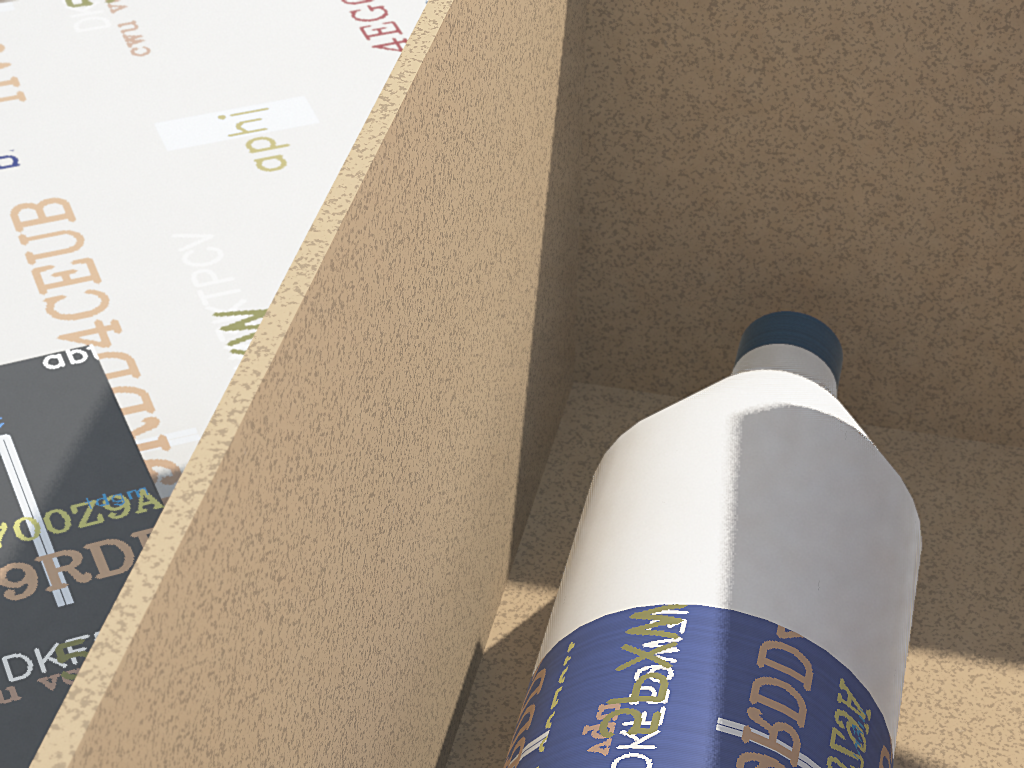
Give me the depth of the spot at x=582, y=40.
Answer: It's 657 millimeters away.
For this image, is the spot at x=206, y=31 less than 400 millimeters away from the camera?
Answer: No
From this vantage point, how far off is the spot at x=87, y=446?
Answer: I'd say 657 millimeters.
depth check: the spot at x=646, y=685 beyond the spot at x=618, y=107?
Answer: No
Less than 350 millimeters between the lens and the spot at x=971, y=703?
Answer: No
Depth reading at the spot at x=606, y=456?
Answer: Around 610 millimeters.
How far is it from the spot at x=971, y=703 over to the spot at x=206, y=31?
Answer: Estimated: 433 millimeters.
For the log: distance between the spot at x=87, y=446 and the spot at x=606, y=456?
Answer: Close to 150 millimeters.
